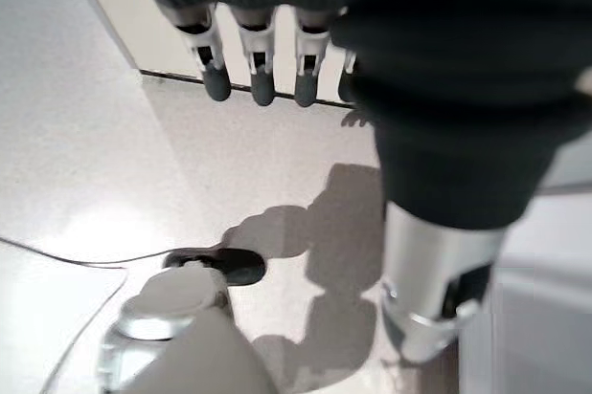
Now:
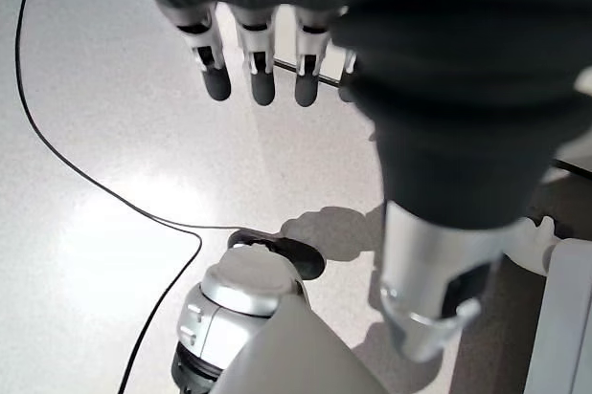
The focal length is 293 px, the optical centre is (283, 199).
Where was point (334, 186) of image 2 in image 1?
[261, 187]
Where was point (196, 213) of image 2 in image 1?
[122, 247]
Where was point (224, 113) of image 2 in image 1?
[131, 137]
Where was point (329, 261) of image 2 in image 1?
[271, 261]
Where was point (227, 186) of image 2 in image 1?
[150, 211]
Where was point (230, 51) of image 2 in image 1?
[124, 73]
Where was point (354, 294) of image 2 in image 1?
[301, 287]
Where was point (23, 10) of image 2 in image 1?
out of view
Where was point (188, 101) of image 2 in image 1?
[88, 133]
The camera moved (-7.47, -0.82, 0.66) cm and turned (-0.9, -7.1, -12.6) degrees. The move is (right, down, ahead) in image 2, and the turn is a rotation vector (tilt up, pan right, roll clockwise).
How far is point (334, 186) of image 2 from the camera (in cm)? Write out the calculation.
Same point in image 1: (261, 187)
Lens distortion: small
With the camera's turn undone = (261, 187) rotated by (0.9, 7.1, 12.6) degrees = (301, 182)
Parallax in x = 301 − 334 = -33 px
Pixels from centre = 301 − 283 = 18 px
Depth = (focal length × move right − pixels from centre × move ahead) / parallax = (293 × (-7.47) − 18 × 0.66) / (-33) = (-2188.71 − 11.88) / (-33) = -2200.59 / (-33) = 66.7 cm
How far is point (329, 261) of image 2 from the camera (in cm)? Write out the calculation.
Same point in image 1: (271, 261)
Lens distortion: small
With the camera's turn undone = (271, 261) rotated by (0.9, 7.1, 12.6) degrees = (294, 256)
Parallax in x = 294 − 329 = -35 px
Pixels from centre = 294 − 283 = 11 px
Depth = (focal length × move right − pixels from centre × move ahead) / parallax = (293 × (-7.47) − 11 × 0.66) / (-35) = (-2188.71 − 7.26) / (-35) = -2195.97 / (-35) = 62.7 cm
